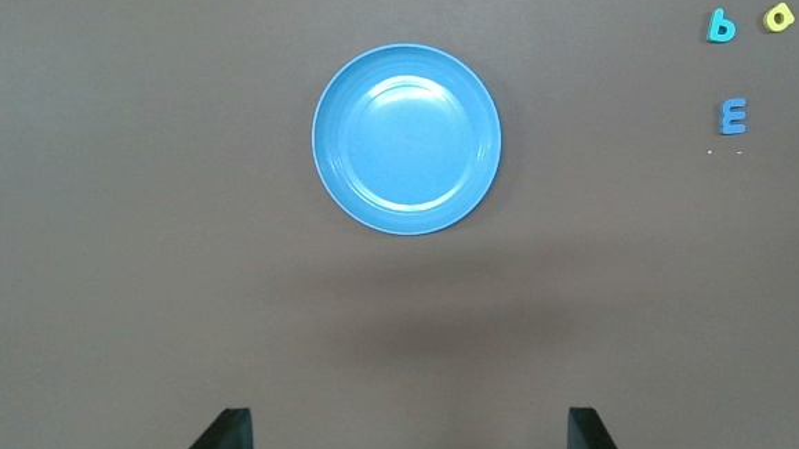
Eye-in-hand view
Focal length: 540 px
[request] What would you say the width of the blue plate is? (Unit: cm)
[reply] Just about 19.6cm.
